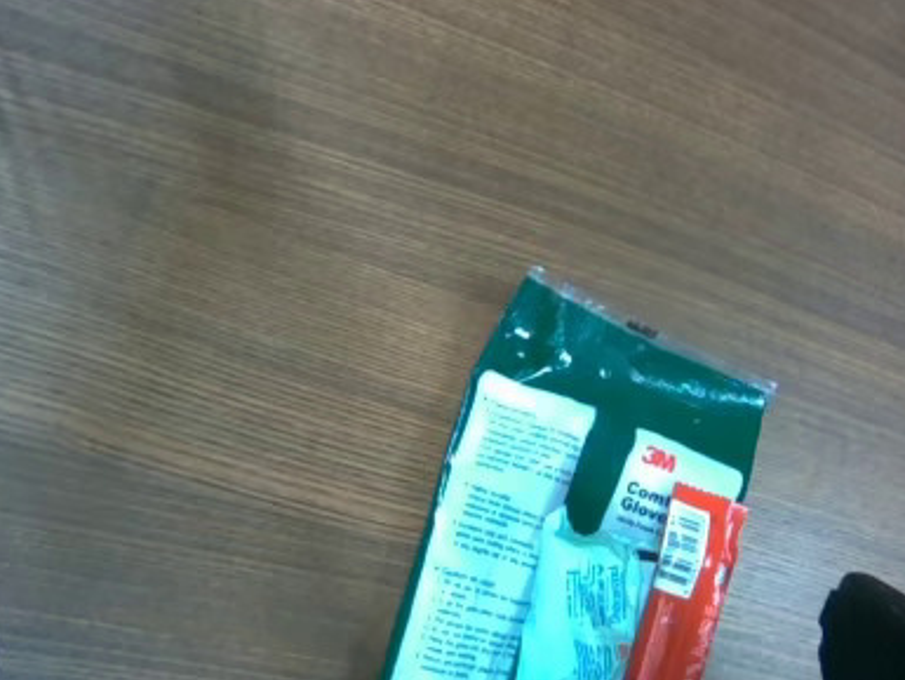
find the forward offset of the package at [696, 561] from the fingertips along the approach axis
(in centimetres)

17.7 centimetres

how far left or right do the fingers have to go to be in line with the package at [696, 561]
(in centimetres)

right 11.3 centimetres

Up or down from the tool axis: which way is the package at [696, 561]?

down

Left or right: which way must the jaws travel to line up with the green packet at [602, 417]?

right

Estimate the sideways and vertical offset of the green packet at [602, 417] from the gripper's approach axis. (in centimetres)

right 7.3 centimetres, down 9.0 centimetres

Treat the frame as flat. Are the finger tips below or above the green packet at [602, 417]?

below

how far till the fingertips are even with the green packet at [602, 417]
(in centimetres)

20.1 centimetres

